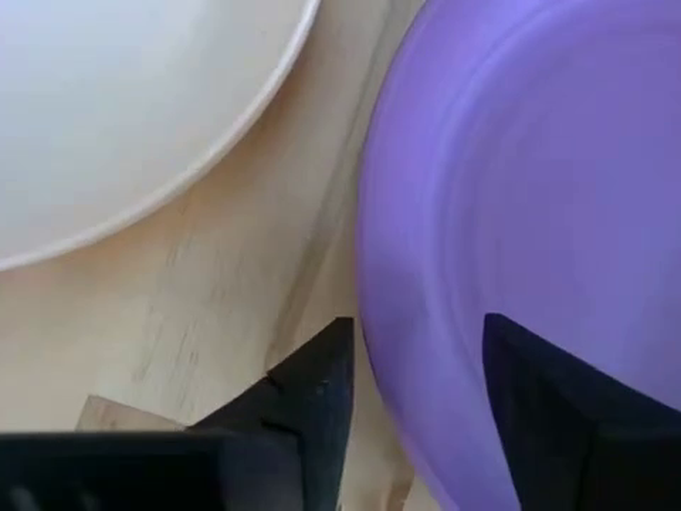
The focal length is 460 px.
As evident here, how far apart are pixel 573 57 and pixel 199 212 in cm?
11.2

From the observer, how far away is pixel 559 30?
12.1 cm

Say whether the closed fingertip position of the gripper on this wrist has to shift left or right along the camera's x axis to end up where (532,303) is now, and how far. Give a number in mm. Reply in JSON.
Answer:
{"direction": "right", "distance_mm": 33}

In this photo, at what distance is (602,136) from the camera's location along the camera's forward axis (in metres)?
0.124

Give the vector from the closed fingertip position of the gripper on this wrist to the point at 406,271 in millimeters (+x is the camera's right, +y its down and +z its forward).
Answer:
(-3, -15, 7)

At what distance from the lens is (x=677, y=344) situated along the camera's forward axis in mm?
122

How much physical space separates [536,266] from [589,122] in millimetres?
44

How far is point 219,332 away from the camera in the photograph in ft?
0.410

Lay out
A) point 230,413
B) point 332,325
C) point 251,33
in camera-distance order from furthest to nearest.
point 251,33 > point 332,325 > point 230,413

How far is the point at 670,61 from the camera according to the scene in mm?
125

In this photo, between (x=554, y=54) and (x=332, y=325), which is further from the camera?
(x=554, y=54)

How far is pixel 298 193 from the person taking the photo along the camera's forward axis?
127 mm

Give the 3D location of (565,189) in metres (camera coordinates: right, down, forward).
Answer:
(0.063, -0.018, 0.124)

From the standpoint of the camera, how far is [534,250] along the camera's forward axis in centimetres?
12.3

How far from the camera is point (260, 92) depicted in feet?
0.358

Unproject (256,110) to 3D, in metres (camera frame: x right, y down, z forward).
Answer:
(-0.019, -0.033, 0.107)

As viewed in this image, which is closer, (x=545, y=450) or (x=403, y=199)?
(x=545, y=450)

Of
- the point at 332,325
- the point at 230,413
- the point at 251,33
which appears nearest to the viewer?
the point at 230,413

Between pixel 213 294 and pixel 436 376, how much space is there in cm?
6.2

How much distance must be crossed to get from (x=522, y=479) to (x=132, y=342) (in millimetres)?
99

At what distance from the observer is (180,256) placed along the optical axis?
12.6cm

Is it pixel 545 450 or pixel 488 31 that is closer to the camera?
pixel 545 450

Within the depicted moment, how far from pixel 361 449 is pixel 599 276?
82 millimetres

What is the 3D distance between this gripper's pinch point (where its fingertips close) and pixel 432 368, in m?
0.011

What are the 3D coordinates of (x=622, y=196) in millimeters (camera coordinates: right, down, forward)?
(80, -17, 124)

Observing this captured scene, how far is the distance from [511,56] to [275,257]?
8.3 centimetres

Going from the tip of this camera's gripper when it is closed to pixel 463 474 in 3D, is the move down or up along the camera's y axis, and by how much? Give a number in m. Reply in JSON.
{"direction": "down", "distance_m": 0.034}
